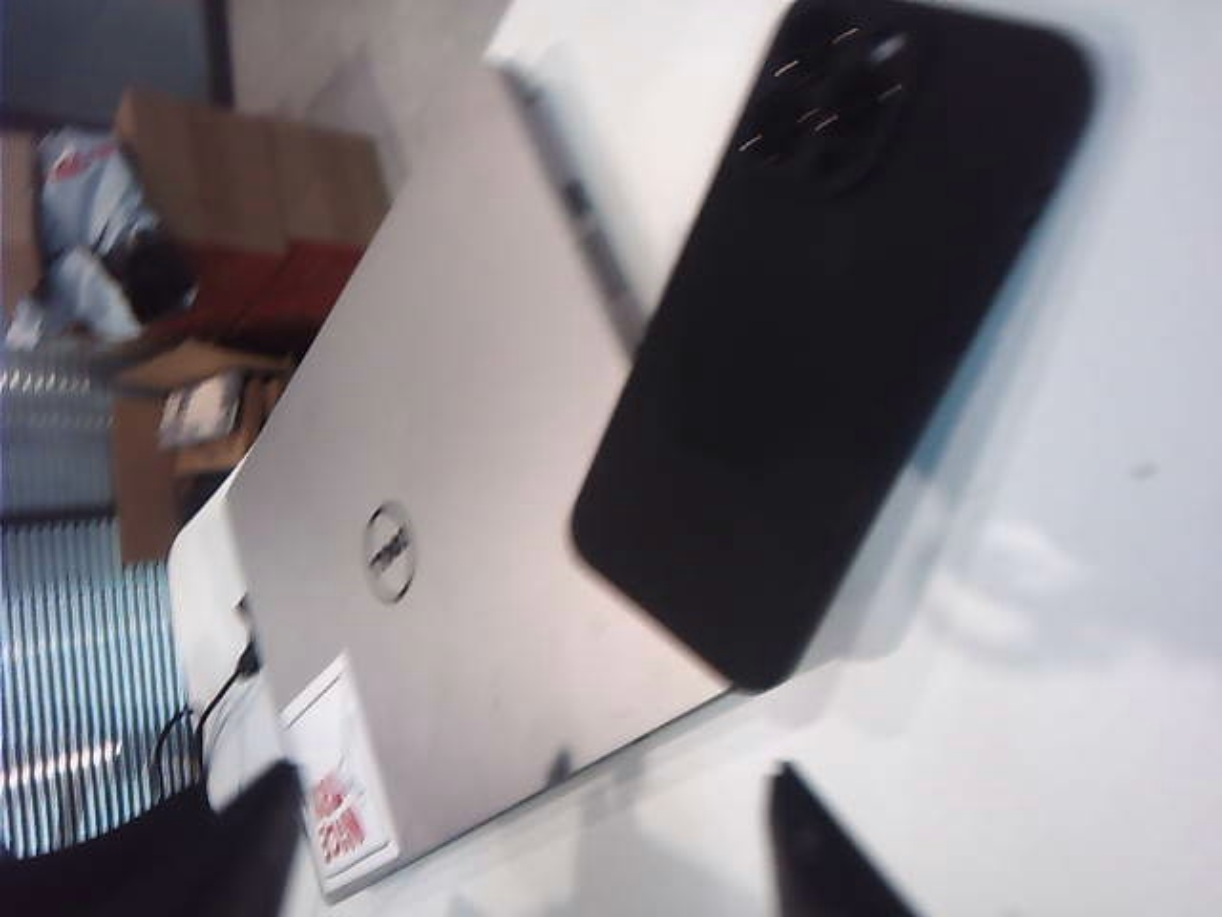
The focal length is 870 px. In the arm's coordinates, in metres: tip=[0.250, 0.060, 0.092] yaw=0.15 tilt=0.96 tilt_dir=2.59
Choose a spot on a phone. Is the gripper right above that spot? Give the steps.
Phone: pixel (842, 325)
Spot straight below the gripper: (1060, 640)
Gap right in the picture ≈ -0.041 m
Gap up in the picture ≈ 0.070 m
Picture right, in the arm's axes = (cos(yaw), sin(yaw)) = (cos(0.15), sin(0.15)) = (0.989, 0.149)
Picture up, in the arm's axes = (-sin(yaw), cos(yaw)) = (-0.149, 0.989)
Move = gap right * picture right + gap up * picture up = -0.041 * (0.989, 0.149) + 0.070 * (-0.149, 0.989) = (-0.051, 0.063) m
Target = tip + move = (0.250, 0.060) + (-0.051, 0.063) = (0.199, 0.123) m
Length of the move = sqrt((-0.051)^2 + 0.063^2) = 0.081 m
Lined up (within 0.02 m)? 0.081 >= 0.02, so no
